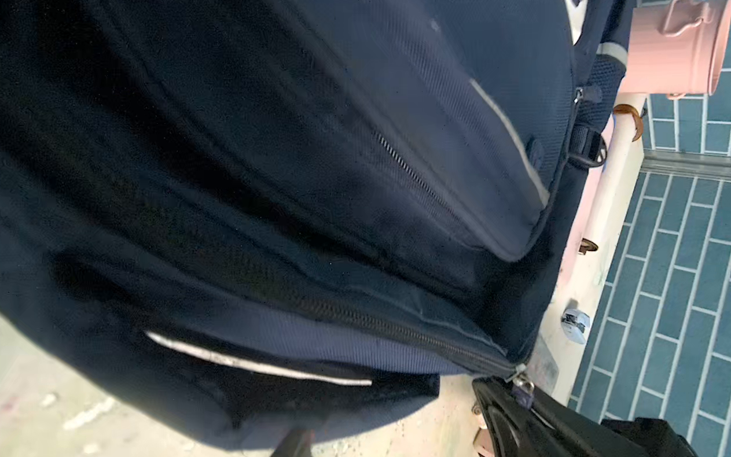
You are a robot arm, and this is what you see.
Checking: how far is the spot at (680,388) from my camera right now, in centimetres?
62.5 cm

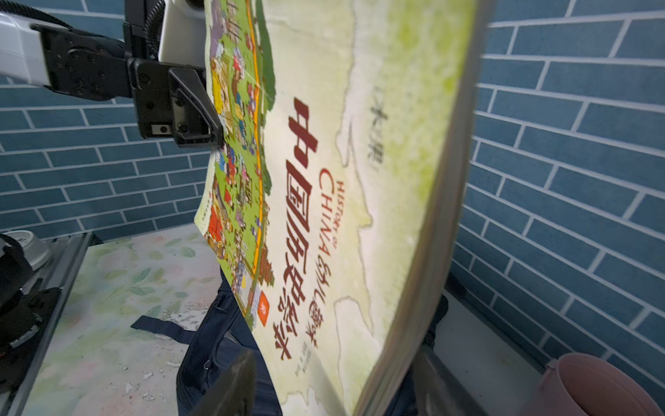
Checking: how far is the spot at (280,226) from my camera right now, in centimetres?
13.5 cm

